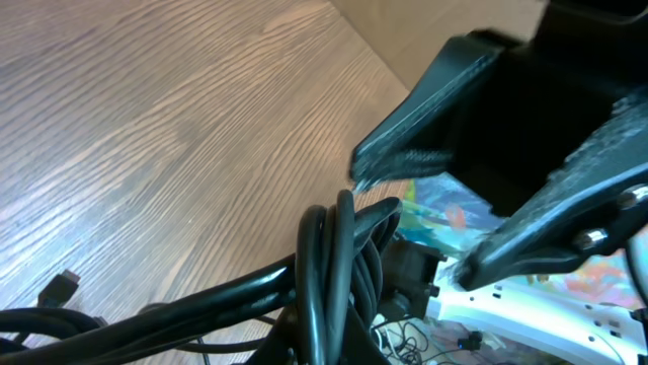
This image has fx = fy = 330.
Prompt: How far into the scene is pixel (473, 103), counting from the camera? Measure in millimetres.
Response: 146 mm

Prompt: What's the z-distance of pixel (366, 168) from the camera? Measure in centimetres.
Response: 11.8 cm

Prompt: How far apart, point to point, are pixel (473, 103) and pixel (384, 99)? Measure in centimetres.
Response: 64.2 cm

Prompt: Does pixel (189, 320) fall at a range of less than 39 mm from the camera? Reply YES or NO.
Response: NO

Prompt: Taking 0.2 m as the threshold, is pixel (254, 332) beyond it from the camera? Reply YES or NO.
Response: YES

